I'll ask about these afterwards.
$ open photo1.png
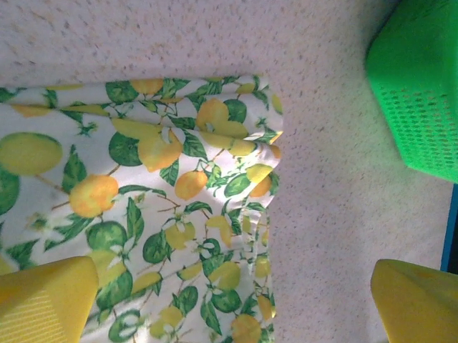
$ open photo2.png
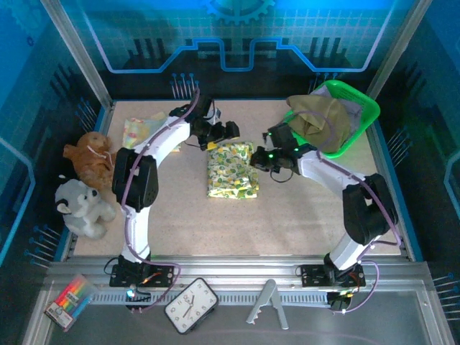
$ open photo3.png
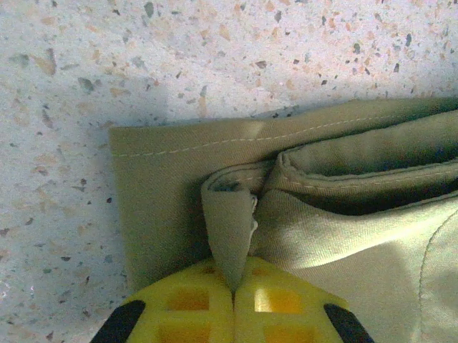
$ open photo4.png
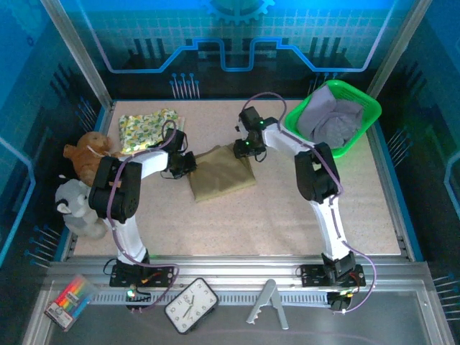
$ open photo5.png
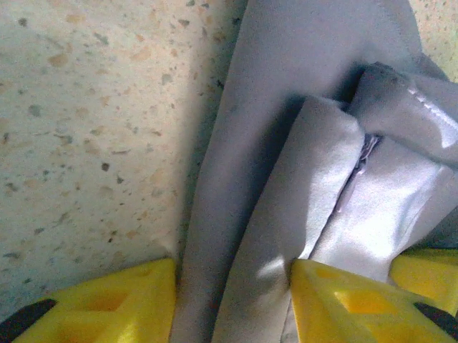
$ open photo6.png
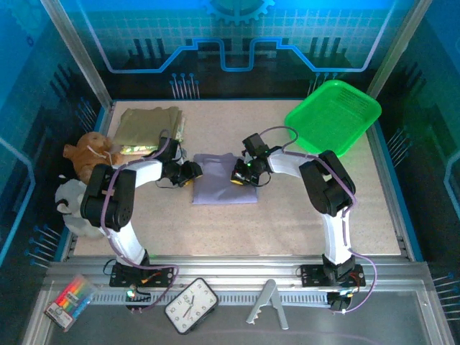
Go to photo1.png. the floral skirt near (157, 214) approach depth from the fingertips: 2.6in
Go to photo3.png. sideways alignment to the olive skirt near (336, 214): right: 1.2in
